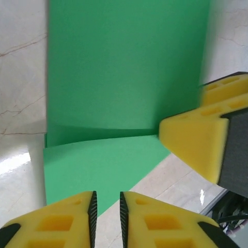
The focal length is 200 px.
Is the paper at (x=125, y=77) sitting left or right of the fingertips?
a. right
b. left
a.

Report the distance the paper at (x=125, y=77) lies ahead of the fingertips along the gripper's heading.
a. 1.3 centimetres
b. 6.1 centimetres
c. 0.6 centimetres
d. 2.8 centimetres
b.

